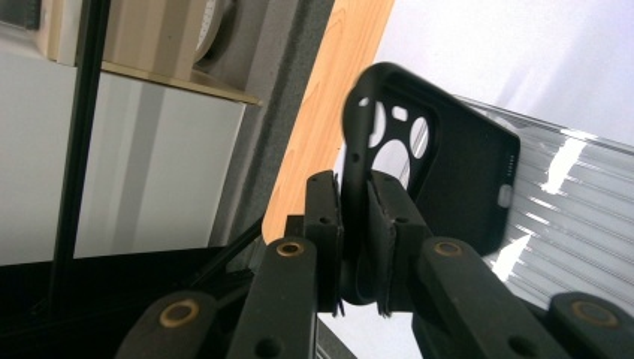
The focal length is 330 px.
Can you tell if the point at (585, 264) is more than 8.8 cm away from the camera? yes
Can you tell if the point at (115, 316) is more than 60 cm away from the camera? yes
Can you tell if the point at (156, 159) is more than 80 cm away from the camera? yes
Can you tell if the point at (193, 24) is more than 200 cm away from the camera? no
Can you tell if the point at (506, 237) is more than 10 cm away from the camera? yes
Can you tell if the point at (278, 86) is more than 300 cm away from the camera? no
